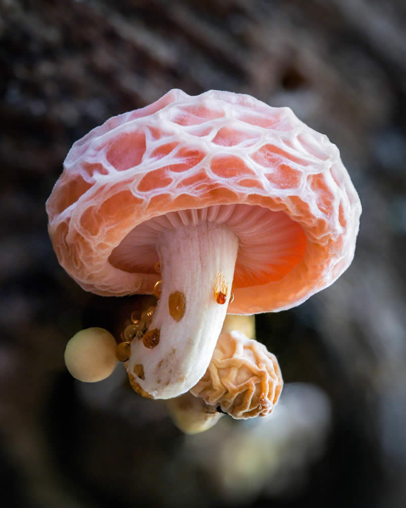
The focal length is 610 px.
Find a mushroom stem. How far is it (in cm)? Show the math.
Pixel: (185, 309)
Edge pixels: (158, 397), (212, 223)
Size in the image = sqrt((212 - 158)^2 + (397 - 223)^2) = 182 px
Physical size: about 2.6 cm
Depth = focal length * physical size / size in the image = 610 * 2.6 / 182 = 8.7 cm
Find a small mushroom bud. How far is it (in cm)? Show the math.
Pixel: (241, 378)
Edge pixels: (218, 337), (262, 415)
Size in the image = sqrt((262 - 218)^2 + (415 - 337)^2) = 90 px
Physical size: about 1.4 cm
Depth = focal length * physical size / size in the image = 610 * 1.4 / 90 = 9.5 cm
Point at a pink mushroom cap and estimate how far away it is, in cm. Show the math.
Pixel: (206, 186)
Edge pixels: (54, 191), (361, 209)
Size in the image = sqrt((361 - 54)^2 + (209 - 191)^2) = 308 px
Physical size: about 4.1 cm
Depth = focal length * physical size / size in the image = 610 * 4.1 / 308 = 8.1 cm
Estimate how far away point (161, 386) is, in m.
0.086
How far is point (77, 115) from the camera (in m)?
0.112
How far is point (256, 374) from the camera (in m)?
0.092
